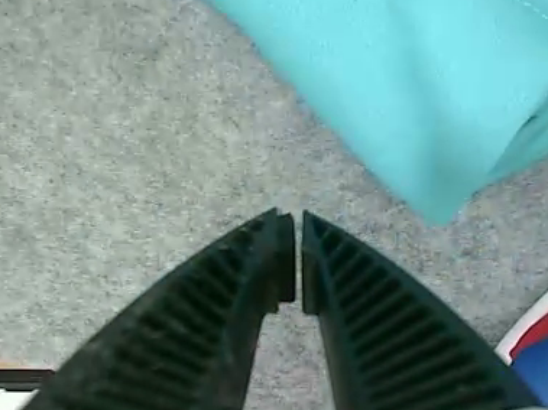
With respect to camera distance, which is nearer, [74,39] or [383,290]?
[383,290]

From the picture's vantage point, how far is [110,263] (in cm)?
23.6

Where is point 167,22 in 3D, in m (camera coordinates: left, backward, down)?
(0.030, -0.181, -0.051)

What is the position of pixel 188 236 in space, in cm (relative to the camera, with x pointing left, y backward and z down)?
(2.8, -22.4, 1.0)

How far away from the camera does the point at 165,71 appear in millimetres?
190

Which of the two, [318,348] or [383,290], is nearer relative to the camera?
[383,290]

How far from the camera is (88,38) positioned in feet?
0.615

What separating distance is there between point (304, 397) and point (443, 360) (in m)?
0.180

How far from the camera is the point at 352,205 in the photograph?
0.206 meters

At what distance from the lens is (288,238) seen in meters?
0.131

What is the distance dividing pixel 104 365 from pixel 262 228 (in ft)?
0.147

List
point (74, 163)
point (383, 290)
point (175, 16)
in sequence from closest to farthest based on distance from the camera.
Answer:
point (383, 290)
point (175, 16)
point (74, 163)

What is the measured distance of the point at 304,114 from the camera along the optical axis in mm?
191

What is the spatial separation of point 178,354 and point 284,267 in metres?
0.037

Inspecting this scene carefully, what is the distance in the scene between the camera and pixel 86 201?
0.221 metres

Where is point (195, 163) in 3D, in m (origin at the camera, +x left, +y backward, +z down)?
(0.024, -0.206, -0.013)

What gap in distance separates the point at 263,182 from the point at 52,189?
0.069 meters

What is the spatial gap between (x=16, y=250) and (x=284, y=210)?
96 millimetres

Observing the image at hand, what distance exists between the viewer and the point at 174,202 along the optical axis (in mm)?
217

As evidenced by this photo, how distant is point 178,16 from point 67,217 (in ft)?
0.274

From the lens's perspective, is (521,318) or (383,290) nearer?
(383,290)

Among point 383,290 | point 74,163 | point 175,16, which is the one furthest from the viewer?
point 74,163

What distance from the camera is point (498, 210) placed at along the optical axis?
200 mm
